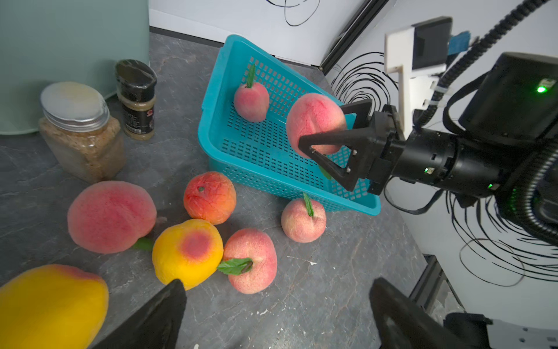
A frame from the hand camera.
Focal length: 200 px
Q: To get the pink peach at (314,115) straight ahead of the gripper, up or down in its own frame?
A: Up.
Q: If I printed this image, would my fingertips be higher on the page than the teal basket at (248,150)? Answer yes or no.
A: No.
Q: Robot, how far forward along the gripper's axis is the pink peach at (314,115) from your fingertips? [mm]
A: 159mm.
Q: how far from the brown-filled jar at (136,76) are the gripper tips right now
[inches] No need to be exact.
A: 10in.
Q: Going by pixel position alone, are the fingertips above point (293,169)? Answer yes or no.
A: No.
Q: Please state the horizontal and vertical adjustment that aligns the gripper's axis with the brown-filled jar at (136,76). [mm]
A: 160mm to the left, then 83mm up.
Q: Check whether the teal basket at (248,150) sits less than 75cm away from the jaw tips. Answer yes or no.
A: Yes.
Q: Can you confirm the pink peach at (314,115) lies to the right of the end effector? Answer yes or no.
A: Yes.
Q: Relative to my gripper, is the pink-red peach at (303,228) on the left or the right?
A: Right.
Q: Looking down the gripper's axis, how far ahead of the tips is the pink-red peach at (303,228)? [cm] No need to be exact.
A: 19cm.
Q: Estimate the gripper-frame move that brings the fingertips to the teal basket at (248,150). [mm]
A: 58mm to the left, then 49mm down, then 317mm forward.
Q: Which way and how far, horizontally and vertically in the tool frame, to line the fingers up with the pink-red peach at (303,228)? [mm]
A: 43mm to the right, then 128mm down.
